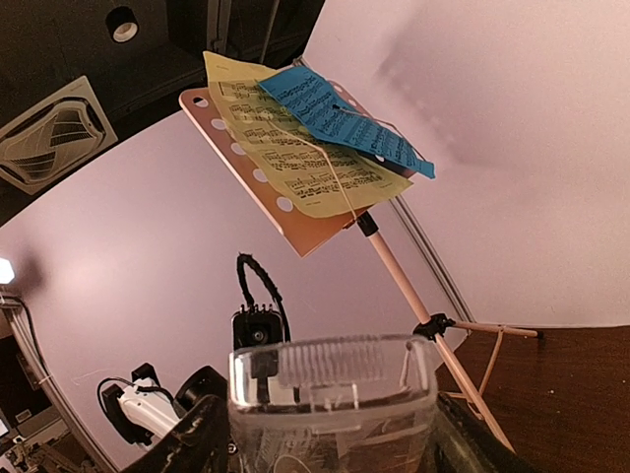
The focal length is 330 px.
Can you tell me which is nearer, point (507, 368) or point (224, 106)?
point (224, 106)

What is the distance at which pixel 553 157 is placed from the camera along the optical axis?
46.3 cm

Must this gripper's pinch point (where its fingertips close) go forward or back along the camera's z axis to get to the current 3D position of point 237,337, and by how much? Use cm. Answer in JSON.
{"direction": "forward", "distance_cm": 13.0}

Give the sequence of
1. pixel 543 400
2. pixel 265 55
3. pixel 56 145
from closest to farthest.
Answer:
pixel 543 400
pixel 56 145
pixel 265 55

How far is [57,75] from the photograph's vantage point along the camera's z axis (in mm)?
1889

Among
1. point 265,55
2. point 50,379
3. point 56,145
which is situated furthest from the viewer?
point 265,55

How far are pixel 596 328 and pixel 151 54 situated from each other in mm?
3580

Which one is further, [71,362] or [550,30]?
[71,362]

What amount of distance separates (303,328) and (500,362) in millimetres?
469

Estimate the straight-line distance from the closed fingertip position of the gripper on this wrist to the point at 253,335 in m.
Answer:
0.140

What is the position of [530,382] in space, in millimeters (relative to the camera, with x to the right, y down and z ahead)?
(409, 288, 517)

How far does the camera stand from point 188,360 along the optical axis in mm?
683

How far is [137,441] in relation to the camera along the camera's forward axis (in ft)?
1.312

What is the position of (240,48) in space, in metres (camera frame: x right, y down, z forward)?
(-0.768, -1.810, 2.871)

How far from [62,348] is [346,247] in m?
0.752

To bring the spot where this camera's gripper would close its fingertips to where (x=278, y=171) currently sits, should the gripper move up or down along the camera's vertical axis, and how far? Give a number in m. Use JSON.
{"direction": "up", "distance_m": 0.123}

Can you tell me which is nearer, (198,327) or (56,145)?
(198,327)

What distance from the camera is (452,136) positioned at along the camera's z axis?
645 millimetres

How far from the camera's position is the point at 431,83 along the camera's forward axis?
0.611m

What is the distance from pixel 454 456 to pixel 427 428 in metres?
0.011

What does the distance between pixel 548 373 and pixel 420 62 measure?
66.9 cm

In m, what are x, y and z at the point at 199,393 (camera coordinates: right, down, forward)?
(-0.110, 0.146, 0.269)

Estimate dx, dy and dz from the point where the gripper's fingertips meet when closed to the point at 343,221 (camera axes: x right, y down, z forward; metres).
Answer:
(0.023, -0.068, 0.260)

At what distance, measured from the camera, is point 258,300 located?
0.754 meters

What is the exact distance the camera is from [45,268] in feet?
2.000

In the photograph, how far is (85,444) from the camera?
0.553 meters

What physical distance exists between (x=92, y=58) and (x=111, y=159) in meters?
2.311
